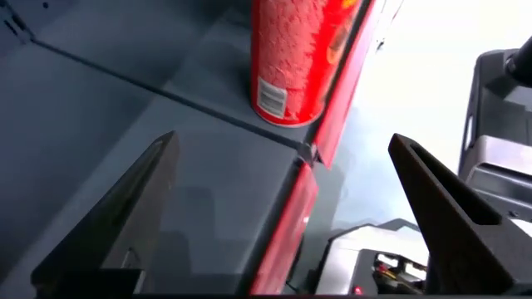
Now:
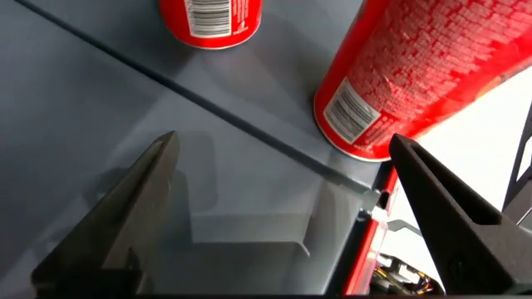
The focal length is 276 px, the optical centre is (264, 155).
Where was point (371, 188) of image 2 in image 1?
[303, 142]
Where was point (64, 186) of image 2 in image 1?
[93, 160]
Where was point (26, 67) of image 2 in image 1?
[64, 91]
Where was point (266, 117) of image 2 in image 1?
[226, 106]
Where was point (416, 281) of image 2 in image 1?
[424, 278]
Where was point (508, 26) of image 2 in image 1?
[314, 24]
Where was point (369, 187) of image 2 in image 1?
[301, 142]
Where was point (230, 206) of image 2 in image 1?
[203, 163]
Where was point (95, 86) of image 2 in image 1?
[109, 98]
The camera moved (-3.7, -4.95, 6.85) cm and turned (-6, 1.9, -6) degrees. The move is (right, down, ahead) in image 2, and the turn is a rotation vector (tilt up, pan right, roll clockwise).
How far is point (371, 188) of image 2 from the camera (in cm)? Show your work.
Match in image 1: (303, 142)
Lens distortion: small
Corrected for the turn = (303, 142) rotated by (6, -1.9, 6) degrees = (297, 117)
Parallax in x = 297 - 371 = -74 px
Pixels from centre = 297 - 264 = 33 px
Depth = (focal length * move right - pixels from centre * move ahead) / parallax = (276 * (-3.7) - 33 * 6.85) / (-74) = (-1021.2 - 226.05) / (-74) = -1247.25 / (-74) = 16.9 cm
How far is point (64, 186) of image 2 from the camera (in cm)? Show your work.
Match in image 1: (93, 160)
Lens distortion: small
Corrected for the turn = (93, 160) rotated by (6, -1.9, 6) degrees = (81, 112)
Parallax in y = 112 - 186 = -74 px
Pixels from centre = 112 - 155 = -43 px
Depth = (focal length * move down - pixels from centre * move ahead) / parallax = (276 * (-4.95) - (-43) * 6.85) / (-74) = (-1366.2 - (-294.55)) / (-74) = -1071.65 / (-74) = 14.5 cm
